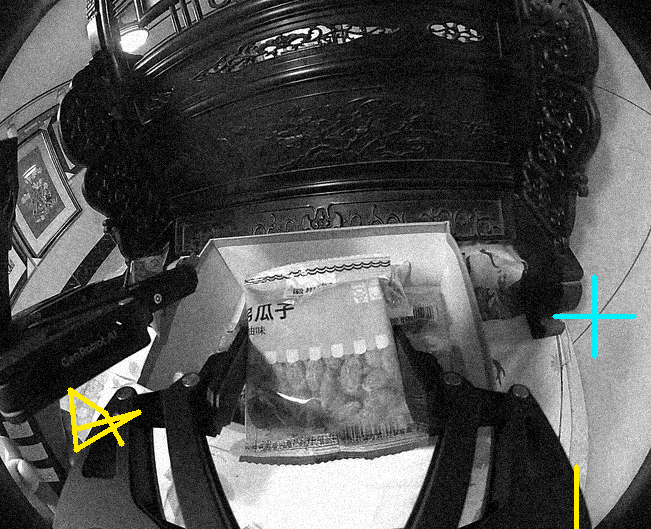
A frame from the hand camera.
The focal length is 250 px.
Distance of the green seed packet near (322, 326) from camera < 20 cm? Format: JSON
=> {"answer": true}
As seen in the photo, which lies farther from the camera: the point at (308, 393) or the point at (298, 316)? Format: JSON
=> {"answer": "point at (298, 316)"}
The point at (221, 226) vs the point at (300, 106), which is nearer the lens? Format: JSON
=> {"answer": "point at (300, 106)"}
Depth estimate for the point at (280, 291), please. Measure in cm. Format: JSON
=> {"answer_cm": 11.8}
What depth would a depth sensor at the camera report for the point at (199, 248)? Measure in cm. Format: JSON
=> {"answer_cm": 43.6}
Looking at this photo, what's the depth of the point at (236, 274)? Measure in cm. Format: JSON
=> {"answer_cm": 38.6}
